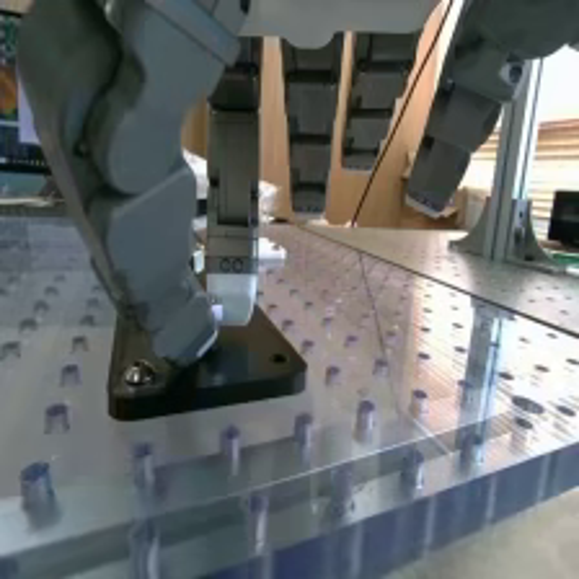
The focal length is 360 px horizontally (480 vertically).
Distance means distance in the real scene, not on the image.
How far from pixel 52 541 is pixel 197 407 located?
0.048 metres

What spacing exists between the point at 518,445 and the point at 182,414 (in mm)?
109

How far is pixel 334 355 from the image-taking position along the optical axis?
0.533ft

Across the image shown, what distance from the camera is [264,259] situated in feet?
1.066

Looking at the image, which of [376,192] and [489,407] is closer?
[489,407]

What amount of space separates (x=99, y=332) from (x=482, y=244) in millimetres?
464

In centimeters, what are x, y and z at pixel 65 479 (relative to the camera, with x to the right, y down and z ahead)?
(-5.6, 3.6, 8.7)

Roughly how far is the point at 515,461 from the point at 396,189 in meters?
3.407

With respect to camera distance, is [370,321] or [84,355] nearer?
[84,355]

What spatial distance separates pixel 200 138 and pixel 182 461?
2.557 meters

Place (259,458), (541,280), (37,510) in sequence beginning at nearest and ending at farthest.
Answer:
(37,510)
(259,458)
(541,280)

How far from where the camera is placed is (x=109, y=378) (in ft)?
0.375

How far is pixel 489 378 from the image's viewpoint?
0.153 meters

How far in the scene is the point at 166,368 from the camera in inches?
4.83

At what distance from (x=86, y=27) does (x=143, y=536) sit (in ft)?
0.253

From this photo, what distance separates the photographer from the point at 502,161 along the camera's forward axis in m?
0.443

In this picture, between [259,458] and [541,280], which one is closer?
[259,458]

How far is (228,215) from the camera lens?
0.423 feet

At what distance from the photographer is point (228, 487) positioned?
0.294ft

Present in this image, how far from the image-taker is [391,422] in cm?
11.9

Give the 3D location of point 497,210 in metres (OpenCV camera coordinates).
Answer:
(0.261, -0.075, 0.450)

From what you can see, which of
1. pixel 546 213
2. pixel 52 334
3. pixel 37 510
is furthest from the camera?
pixel 546 213

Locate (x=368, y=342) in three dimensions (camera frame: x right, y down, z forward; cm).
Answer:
(3.8, 2.1, 17.8)
